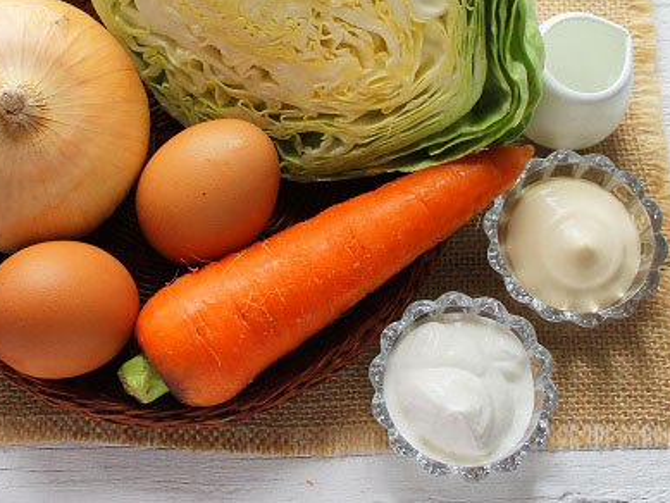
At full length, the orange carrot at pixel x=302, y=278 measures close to 18 cm.
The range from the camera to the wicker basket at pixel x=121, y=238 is 70 cm.
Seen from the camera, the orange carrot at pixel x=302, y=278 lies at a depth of 66 cm.
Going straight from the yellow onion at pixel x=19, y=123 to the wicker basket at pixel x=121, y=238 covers 8 cm.
